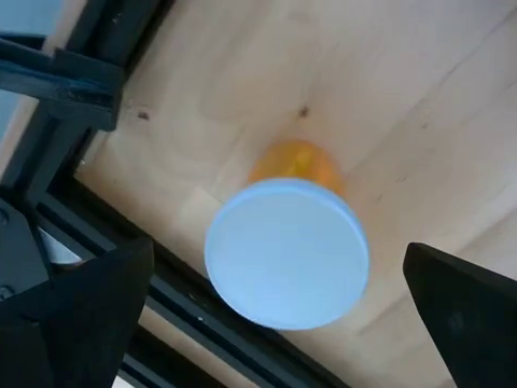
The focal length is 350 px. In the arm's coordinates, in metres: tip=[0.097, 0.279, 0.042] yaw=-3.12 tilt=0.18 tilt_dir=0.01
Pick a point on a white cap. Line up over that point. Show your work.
White cap: at (287, 260)
Spot straight below the gripper: (281, 258)
Offset right in the image ≈ 0.003 m
Offset up in the image ≈ 0.008 m
Image right, in the arm's axes = (cos(yaw), sin(yaw)) = (cos(-3.12), sin(-3.12)) = (-1.000, -0.022)
Image up, in the arm's axes = (-sin(yaw), cos(yaw)) = (0.022, -1.000)
Move = offset right · image right + offset up · image up = 0.003 · (-1.000, -0.022) + 0.008 · (0.022, -1.000) = (-0.003, -0.008) m
Goal = tip + move = (0.097, 0.279) + (-0.003, -0.008) = (0.094, 0.271) m
Distance to move = √((-0.003)² + (-0.008)²) = 0.009 m
Lined up already (within 0.02 m)? 0.009 < 0.02, so yes
